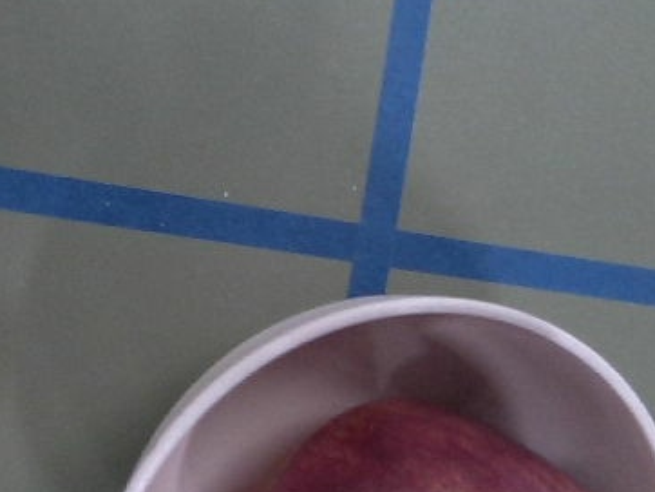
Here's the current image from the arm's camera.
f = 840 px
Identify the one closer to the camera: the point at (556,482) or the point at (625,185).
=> the point at (556,482)
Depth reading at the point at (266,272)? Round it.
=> 0.21 m
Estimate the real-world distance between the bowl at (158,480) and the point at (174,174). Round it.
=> 0.07 m
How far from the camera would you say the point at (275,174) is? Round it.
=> 0.21 m
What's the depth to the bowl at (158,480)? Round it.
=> 0.20 m
